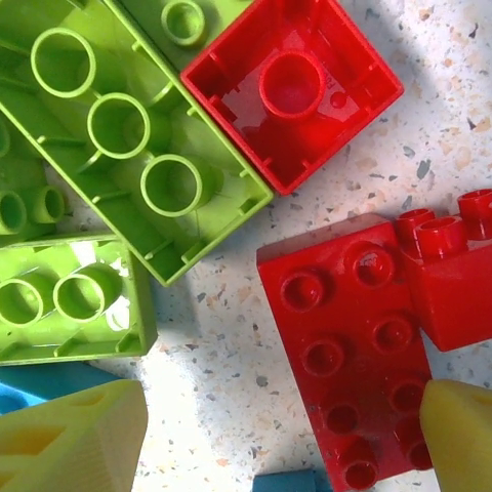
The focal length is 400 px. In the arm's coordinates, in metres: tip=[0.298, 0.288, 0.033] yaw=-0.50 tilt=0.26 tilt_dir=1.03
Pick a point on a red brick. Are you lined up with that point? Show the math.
Red brick: pixel (343, 359)
Going straight down, the gripper lands at: (282, 354)
Error right in the picture: about 0.014 m
Error up in the picture: about 0.009 m
Picture right, in the arm's axes = (cos(yaw), sin(yaw)) = (cos(-0.50), sin(-0.50)) = (0.878, -0.479)
Picture up, in the arm's axes = (-sin(yaw), cos(yaw)) = (0.479, 0.878)
Move = error right * picture right + error up * picture up = 0.014 * (0.878, -0.479) + 0.009 * (0.479, 0.878) = (0.017, 0.001) m
Target = tip + move = (0.298, 0.288) + (0.017, 0.001) = (0.315, 0.289) m
Length of the move = sqrt(0.017^2 + 0.001^2) = 0.017 m
Lined up (within 0.02 m)? 0.017 < 0.02, so yes
